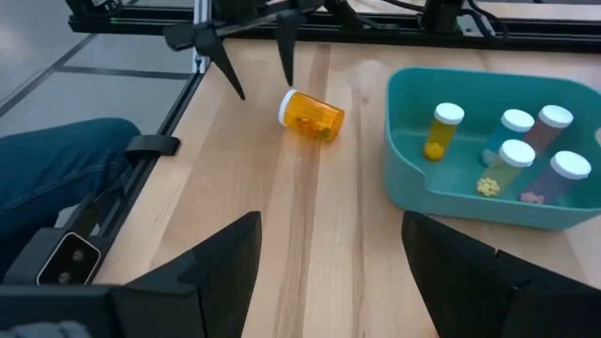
One person says the orange medicine bottle @ (314,117) is left of the white cap @ (570,164) in the camera view; another says right. Which word did the mistaken person use: right or left? right
Would lifting the white cap @ (570,164) straight up in the picture leave it on the left side of the image? no
